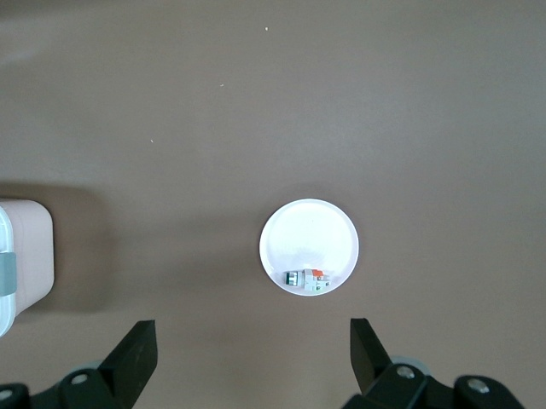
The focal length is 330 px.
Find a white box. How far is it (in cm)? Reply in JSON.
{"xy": [26, 221], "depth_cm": 55.2}
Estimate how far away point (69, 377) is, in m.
0.10
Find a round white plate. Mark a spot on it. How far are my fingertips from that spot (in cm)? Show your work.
Where the fingertips would meet: at (253, 325), depth: about 16.4 cm
Round white plate: at (308, 234), depth: about 62.6 cm
Ahead = object depth - fingertip depth = 62.6 - 16.4 = 46.2 cm
Right of the fingertips: about 7.4 cm
Down from the fingertips: about -0.5 cm
Distance = sqrt(ahead^2 + right^2 + down^2) = sqrt(46.2^2 + 7.4^2 + (-0.5)^2) = 46.8 cm
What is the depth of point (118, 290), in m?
0.65
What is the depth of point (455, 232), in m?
0.62
